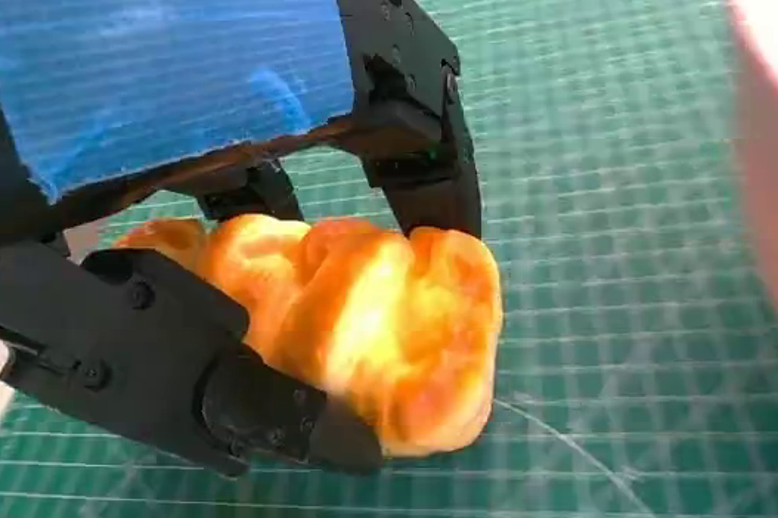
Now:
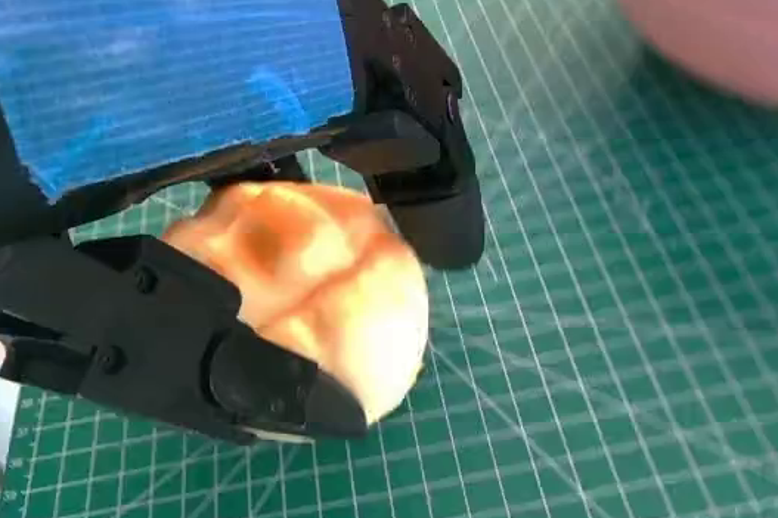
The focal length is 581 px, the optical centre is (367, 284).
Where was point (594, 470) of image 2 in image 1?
out of view
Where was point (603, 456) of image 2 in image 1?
out of view
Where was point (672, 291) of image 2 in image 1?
out of view
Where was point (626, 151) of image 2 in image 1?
out of view
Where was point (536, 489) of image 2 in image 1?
out of view
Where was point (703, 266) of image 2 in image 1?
out of view
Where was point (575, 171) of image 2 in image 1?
out of view
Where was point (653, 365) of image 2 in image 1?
out of view
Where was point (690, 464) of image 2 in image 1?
out of view
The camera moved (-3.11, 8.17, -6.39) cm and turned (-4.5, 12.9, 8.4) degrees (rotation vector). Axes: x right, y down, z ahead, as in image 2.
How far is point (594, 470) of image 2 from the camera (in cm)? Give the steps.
Same point in image 1: out of view, so can't triangulate
Estimated depth ≈ 14.6 cm
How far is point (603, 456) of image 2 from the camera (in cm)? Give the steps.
Same point in image 1: out of view, so can't triangulate
Estimated depth ≈ 14.8 cm
